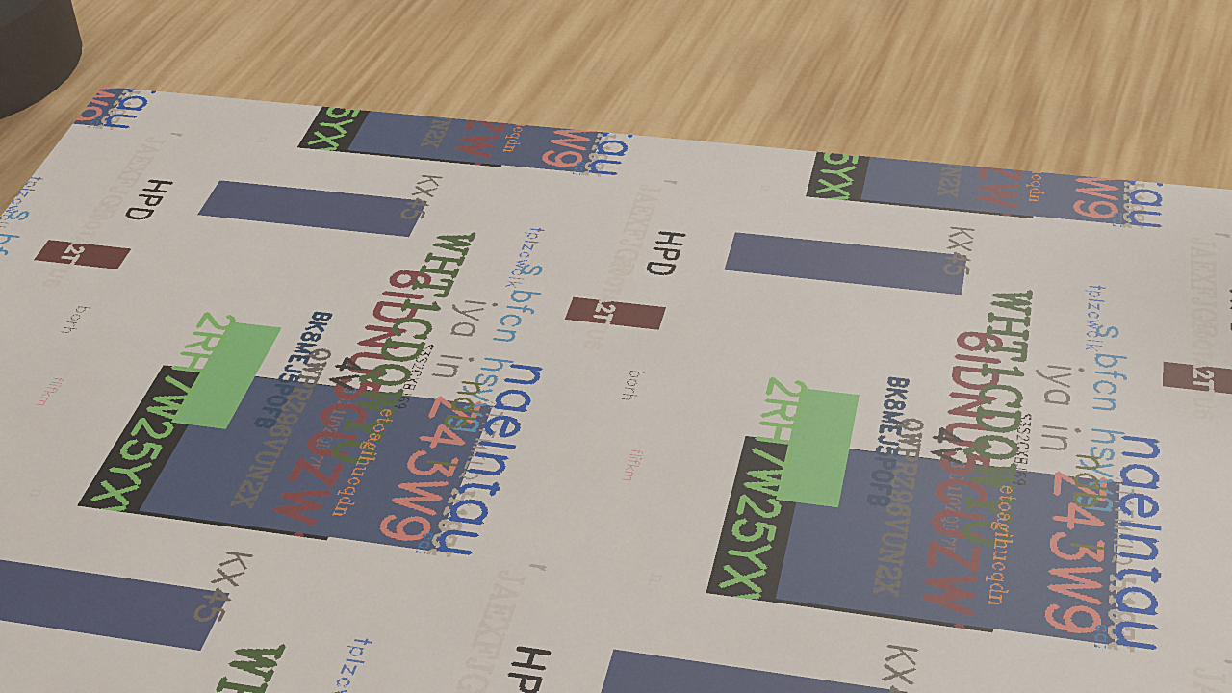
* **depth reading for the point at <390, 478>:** 11.1 in.
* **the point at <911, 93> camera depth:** 14.7 in.
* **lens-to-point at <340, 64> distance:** 15.4 in.
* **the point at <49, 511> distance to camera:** 11.0 in.
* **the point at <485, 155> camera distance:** 13.6 in.
